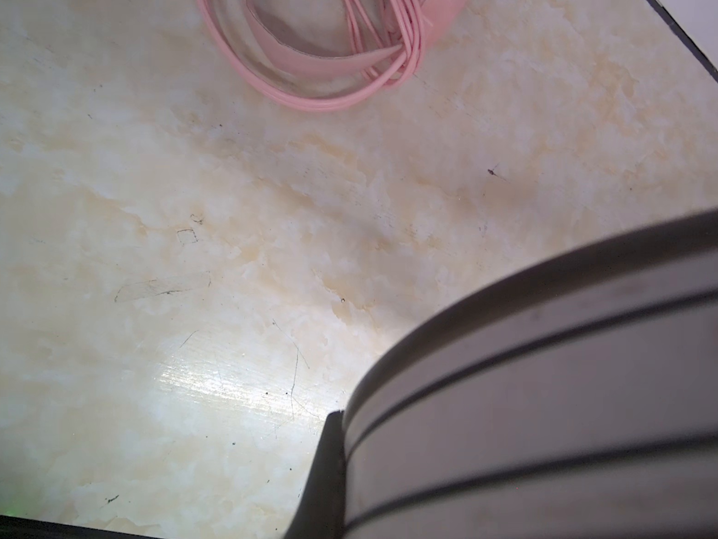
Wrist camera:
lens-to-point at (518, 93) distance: 33.7 cm
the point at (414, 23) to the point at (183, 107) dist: 18.7 cm
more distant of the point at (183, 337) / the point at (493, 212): The point at (493, 212)
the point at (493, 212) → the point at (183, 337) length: 32.5 cm
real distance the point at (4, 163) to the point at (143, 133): 8.9 cm
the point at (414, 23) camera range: 21.9 cm
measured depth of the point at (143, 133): 22.9 cm
